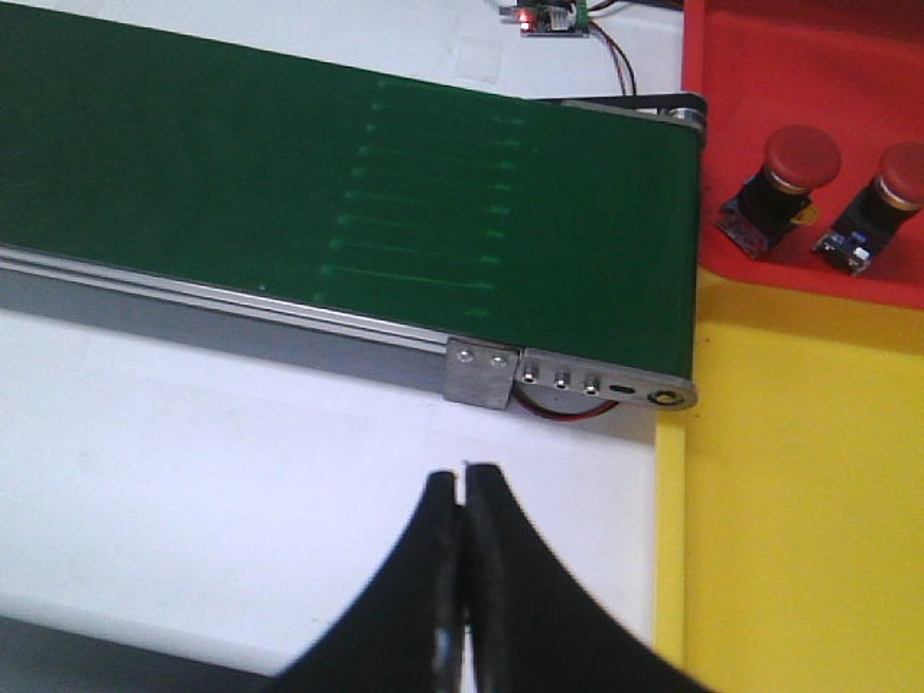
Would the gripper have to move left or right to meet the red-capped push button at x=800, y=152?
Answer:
My answer: right.
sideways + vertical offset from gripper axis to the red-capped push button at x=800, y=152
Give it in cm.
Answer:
The gripper should go 16.9 cm to the right and 2.8 cm up.
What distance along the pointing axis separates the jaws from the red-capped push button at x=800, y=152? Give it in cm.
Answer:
The red-capped push button at x=800, y=152: 27.6 cm.
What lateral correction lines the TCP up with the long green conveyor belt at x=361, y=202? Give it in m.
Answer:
0.052 m to the left, roughly.
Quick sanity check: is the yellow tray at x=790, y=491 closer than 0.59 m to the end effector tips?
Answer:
Yep
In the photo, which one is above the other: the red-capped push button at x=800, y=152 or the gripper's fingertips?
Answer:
In the photo, the red-capped push button at x=800, y=152 is above the gripper's fingertips.
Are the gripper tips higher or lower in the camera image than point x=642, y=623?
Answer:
The gripper tips are higher in the camera image.
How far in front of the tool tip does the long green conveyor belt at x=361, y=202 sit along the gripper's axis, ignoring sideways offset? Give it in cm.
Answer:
25.0 cm in the pointing direction.
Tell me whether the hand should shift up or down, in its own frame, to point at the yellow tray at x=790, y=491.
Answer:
In the gripper's frame, the vertical direction toward the yellow tray at x=790, y=491 is down.
